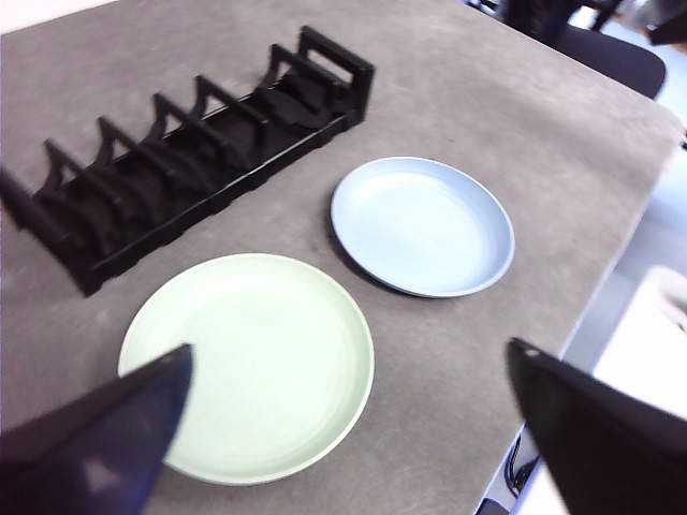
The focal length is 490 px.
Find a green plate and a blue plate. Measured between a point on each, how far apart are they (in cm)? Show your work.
Green plate: pixel (250, 363), depth: about 41.3 cm
Blue plate: pixel (421, 222), depth: about 55.4 cm
Gap across the image: about 21.0 cm
Depth gap = 55.4 - 41.3 = 14.1 cm
Straight-line distance = sqrt(gap across the image^2 + depth gap^2) = sqrt(21.0^2 + 14.1^2) = 25.3 cm
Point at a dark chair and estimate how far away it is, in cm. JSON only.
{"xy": [612, 54], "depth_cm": 162.9}
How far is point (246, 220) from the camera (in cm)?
51.7
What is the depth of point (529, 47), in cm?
86.7
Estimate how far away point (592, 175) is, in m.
0.664
